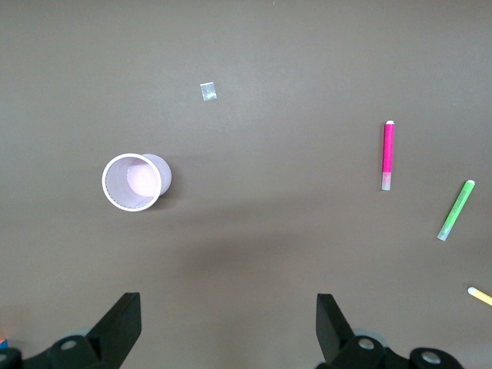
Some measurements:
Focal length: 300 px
Across and up/down, how far is the small pale scrap at column 209, row 94 from where the TCP is pointing? Roughly is fine. Say it as you would aloud.
Answer: sixty millimetres left and one hundred ninety-six millimetres up
Is the small pale scrap at column 209, row 94 beyond where the jaws end up after a 190 millimetres advance along their pointing direction?
Answer: yes
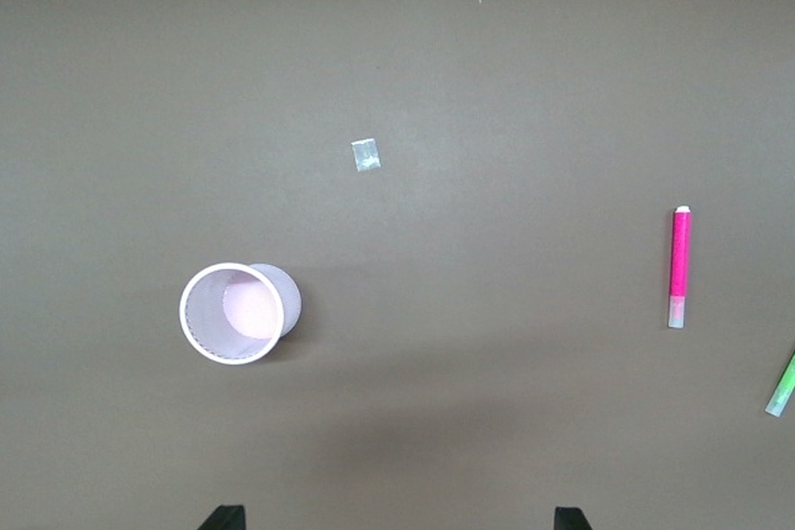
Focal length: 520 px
Across and up/down, how far is the small pale scrap at column 366, row 154 from where the TCP is pointing? Roughly is fine. Say it as you would aloud.
Answer: sixty millimetres left and two hundred millimetres up
Is the small pale scrap at column 366, row 154 beyond where the jaws end up after a 500 millimetres advance along their pointing direction?
Answer: no
